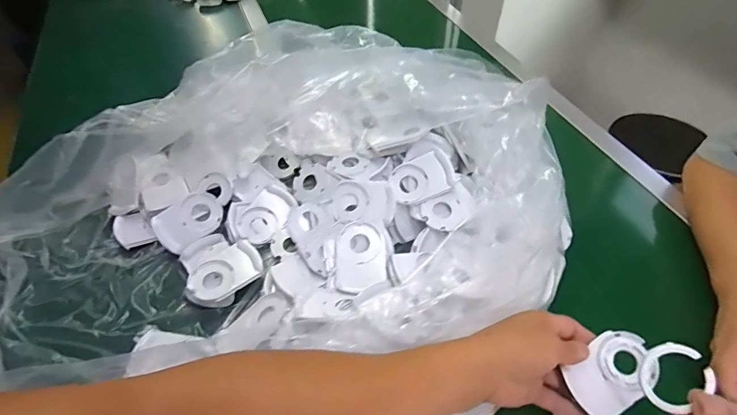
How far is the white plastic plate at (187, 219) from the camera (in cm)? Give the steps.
Opposite edges: (159, 242), (219, 202)
True size ≈ 9.4 cm
Size in pixels = sqrt((219 - 159)^2 + (242 - 202)^2) = 72 px
Focal length ≈ 420 px
Depth = focal length * true size / size in pixels = 420 * 9.4 / 72 = 54.8 cm
